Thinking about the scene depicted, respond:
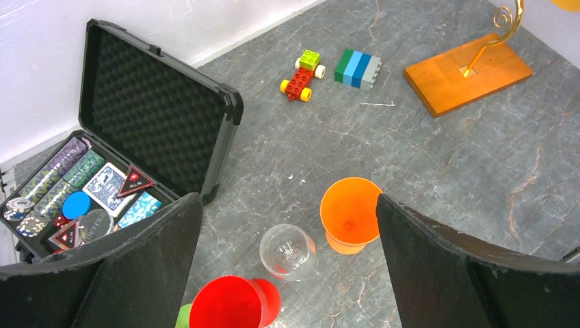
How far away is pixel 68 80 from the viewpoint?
1.922 feet

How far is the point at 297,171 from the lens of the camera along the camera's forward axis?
0.562 m

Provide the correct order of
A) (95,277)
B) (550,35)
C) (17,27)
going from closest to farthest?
(95,277)
(17,27)
(550,35)

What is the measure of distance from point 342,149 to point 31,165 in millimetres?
668

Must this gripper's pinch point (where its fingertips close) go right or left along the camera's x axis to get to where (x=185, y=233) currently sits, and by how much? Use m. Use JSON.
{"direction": "left", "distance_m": 0.044}

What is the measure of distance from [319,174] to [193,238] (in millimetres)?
430

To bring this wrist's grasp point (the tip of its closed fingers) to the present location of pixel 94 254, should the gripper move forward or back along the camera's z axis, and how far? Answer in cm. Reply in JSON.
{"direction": "back", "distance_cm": 7.3}

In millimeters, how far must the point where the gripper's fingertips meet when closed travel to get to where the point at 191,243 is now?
51

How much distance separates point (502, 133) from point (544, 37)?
0.259 meters

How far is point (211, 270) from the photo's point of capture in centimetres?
51.0

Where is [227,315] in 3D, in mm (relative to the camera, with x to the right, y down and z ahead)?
(-83, 186, 363)

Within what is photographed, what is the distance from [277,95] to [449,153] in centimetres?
35.8

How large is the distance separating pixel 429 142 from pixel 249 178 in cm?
34.8

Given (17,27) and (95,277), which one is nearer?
(95,277)

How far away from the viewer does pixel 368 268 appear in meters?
0.486

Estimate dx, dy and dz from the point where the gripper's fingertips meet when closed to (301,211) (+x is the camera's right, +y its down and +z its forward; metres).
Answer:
(0.014, 0.065, 0.383)

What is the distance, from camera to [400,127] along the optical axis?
574mm

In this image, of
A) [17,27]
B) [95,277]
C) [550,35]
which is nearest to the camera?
[95,277]

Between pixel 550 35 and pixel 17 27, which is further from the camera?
pixel 550 35

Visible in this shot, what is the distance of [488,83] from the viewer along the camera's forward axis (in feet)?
1.865

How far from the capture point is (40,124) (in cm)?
63.0

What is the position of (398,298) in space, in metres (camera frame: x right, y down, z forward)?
(0.042, 0.054, 0.120)

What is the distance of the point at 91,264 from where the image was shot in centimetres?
6.7

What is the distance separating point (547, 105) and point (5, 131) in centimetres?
108.2

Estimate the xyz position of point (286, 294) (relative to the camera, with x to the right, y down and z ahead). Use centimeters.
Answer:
(-1.3, 21.3, 48.3)

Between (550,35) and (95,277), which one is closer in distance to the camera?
(95,277)

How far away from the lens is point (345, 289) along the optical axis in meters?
0.477
